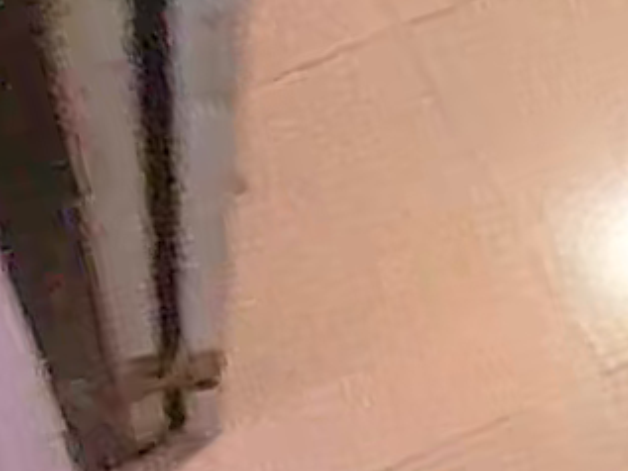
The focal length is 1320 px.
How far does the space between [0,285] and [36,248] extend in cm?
6.2

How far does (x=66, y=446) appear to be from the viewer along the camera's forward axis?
1518mm

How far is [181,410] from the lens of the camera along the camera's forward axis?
1.510 m

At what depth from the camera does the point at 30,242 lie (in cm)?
155.9

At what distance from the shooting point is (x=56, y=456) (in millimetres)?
1517

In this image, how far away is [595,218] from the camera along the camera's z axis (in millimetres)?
1801

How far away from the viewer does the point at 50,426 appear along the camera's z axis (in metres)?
1.522

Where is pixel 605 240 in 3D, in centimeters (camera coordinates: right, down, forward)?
(38.0, 0.7, 179.6)

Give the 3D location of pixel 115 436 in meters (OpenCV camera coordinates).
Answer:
(-0.230, 0.235, 1.517)

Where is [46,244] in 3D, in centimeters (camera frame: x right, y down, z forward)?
(-32.0, 1.0, 156.0)

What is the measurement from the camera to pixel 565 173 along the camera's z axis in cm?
180.0

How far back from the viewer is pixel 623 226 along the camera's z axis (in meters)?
1.766

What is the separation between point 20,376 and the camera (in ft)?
5.035
